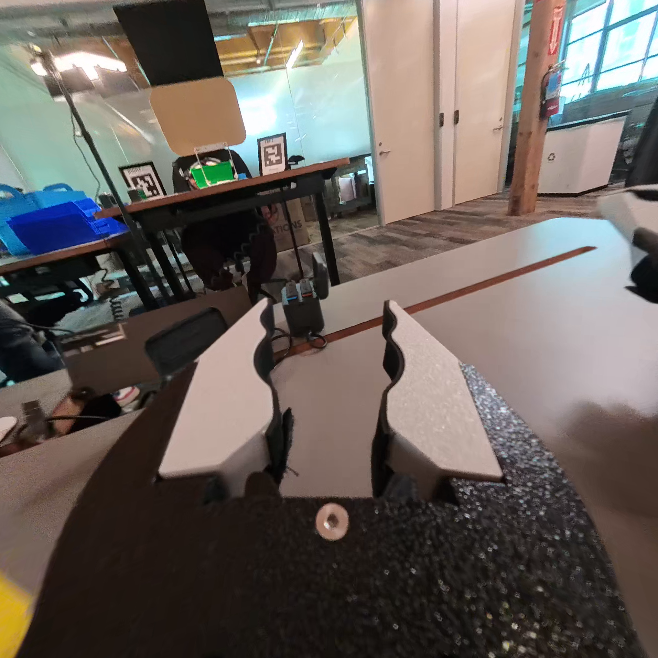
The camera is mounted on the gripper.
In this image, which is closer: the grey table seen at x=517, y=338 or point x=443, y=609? Point x=443, y=609
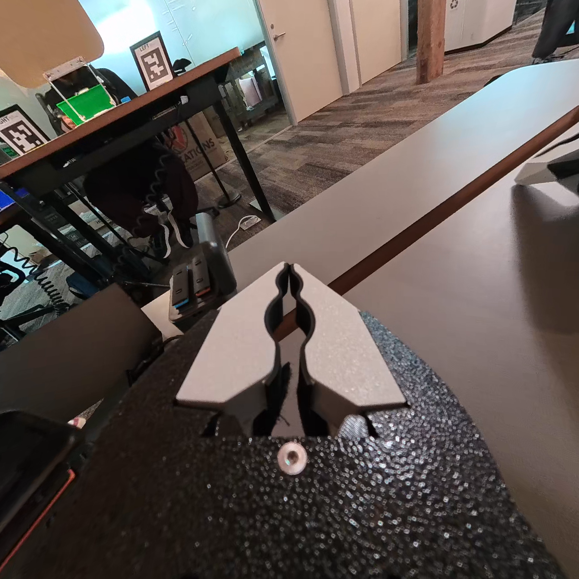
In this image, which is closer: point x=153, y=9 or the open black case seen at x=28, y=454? The open black case seen at x=28, y=454
